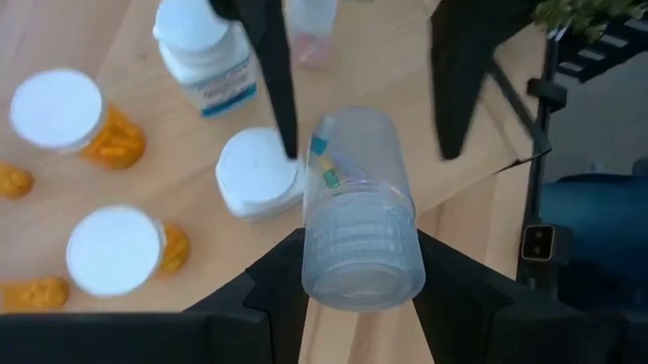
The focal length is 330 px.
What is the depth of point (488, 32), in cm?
11.3
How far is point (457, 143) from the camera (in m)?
0.120
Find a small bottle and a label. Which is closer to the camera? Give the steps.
Small bottle: at (66, 119), depth: about 17.4 cm
Label: at (219, 94), depth: about 21.8 cm
Comparison: 17.4 < 21.8
Closer: small bottle
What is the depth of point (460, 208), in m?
0.419
